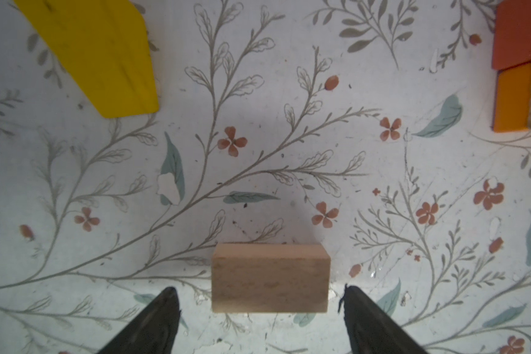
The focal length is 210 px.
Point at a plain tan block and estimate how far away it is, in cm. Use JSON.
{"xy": [270, 277], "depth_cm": 10.3}
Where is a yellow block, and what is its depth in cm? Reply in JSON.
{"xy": [98, 53], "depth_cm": 8.1}
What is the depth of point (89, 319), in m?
0.118
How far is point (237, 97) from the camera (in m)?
0.104
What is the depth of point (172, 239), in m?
0.113
